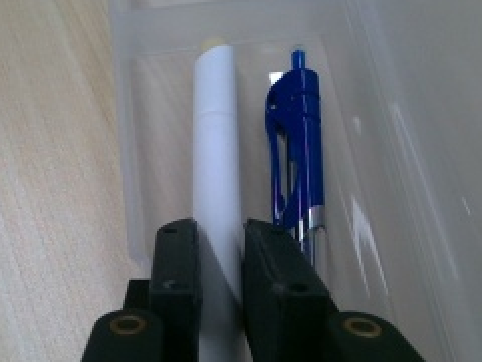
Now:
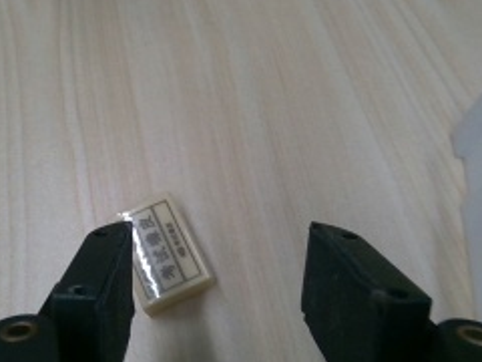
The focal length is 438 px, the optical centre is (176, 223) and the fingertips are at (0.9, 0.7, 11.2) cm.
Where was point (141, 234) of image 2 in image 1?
out of view
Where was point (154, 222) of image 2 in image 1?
out of view
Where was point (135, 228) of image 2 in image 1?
out of view
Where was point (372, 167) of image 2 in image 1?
[42, 11]
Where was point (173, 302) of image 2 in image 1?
out of view
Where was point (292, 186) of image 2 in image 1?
out of view
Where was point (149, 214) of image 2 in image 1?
out of view
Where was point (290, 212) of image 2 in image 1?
out of view
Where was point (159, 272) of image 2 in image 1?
out of view
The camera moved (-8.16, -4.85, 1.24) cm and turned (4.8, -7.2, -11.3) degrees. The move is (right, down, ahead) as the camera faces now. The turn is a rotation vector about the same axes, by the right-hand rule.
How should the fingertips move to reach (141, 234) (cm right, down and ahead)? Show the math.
Same point in image 1: out of view, so can't triangulate
Estimated depth ≈ 13.6 cm
Right of the camera = (x − centre x) × depth / focal length = (141 − 176) × 13.6 / 438 = -1.1 cm
Down from the camera = (y − centre y) × depth / focal length = (234 − 223) × 13.6 / 438 = 0.3 cm
Offset = (right, down, depth) − fingertips = (-1.1, 0.3, 13.6) − (0.9, 0.7, 11.2) = (-2.0, -0.4, 2.4) cm
Between the fingers? no
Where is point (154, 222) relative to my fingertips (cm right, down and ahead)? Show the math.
Same point in image 1: out of view, so can't triangulate
Estimated depth ≈ 13.7 cm
Right of the camera = (x − centre x) × depth / focal length = (154 − 176) × 13.7 / 438 = -0.7 cm
Down from the camera = (y − centre y) × depth / focal length = (222 − 223) × 13.7 / 438 = 0.0 cm
Offset = (right, down, depth) − fingertips = (-0.7, 0.0, 13.7) − (0.9, 0.7, 11.2) = (-1.6, -0.7, 2.5) cm
Between the fingers? no
